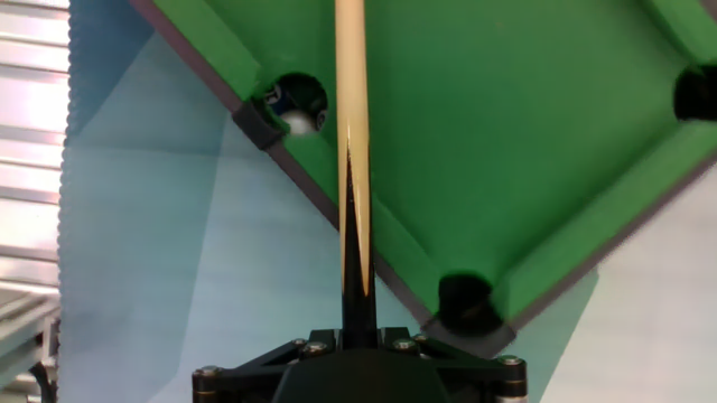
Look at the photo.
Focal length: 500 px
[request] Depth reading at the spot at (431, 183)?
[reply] approximately 288 mm
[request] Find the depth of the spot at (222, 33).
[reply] approximately 257 mm
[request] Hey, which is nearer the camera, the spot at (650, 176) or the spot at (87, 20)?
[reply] the spot at (650, 176)
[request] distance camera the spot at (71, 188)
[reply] approximately 335 mm
